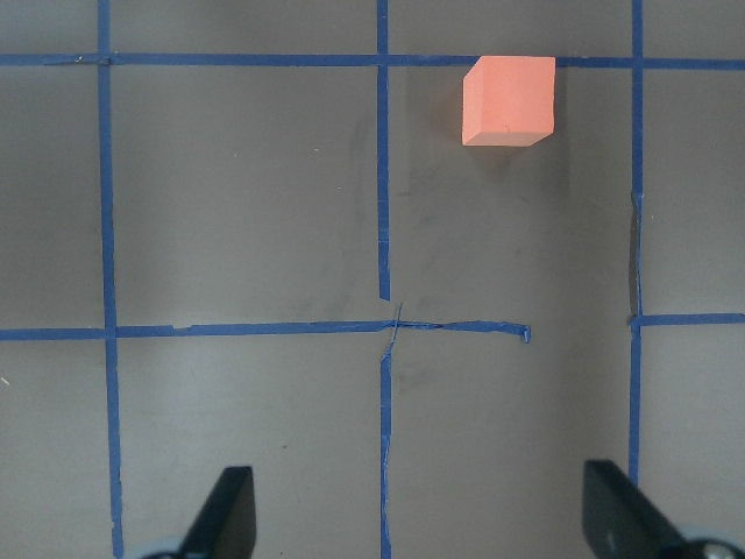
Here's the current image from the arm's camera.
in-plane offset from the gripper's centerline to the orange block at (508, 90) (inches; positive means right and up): [3.6, 7.1]
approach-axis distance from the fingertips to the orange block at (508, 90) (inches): 11.5
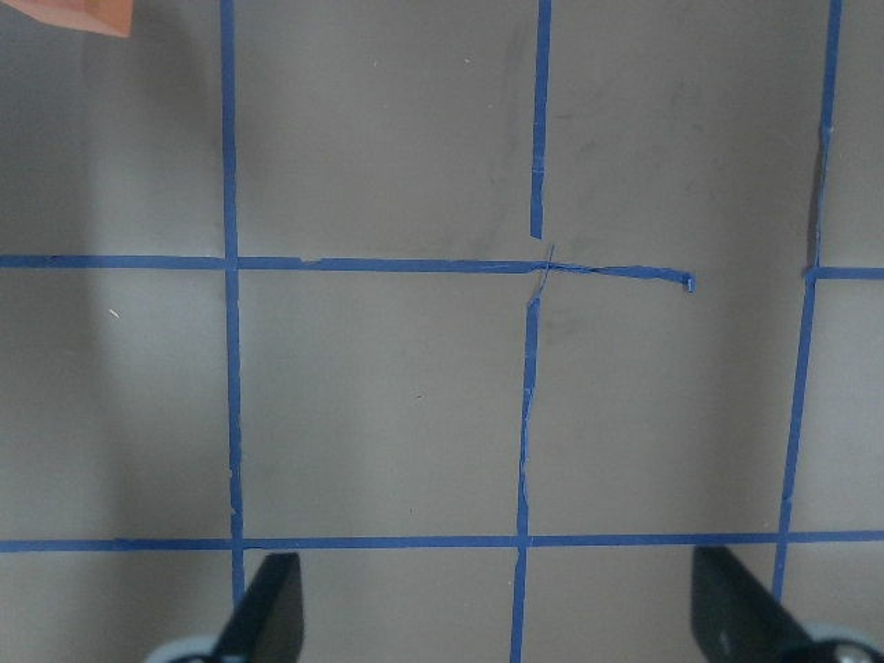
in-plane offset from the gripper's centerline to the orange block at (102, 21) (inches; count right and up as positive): [-9.5, 9.3]
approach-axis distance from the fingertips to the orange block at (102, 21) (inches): 11.3
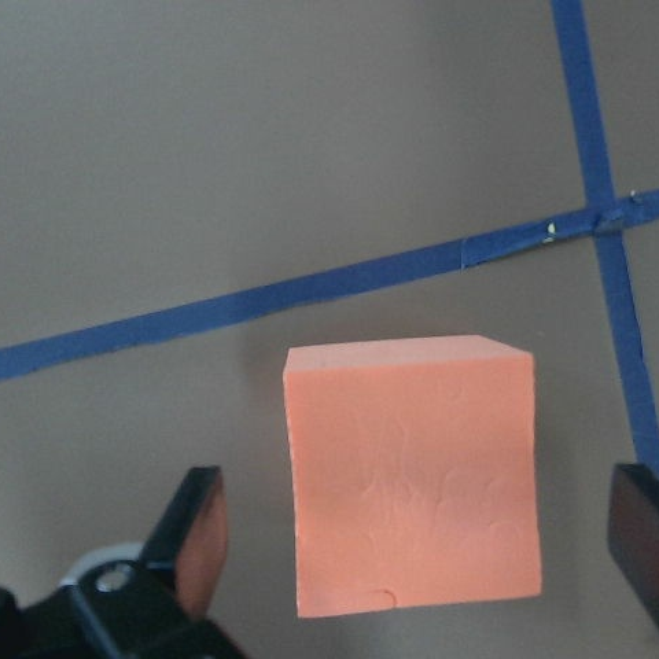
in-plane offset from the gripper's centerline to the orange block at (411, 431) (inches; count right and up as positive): [-0.1, 0.5]
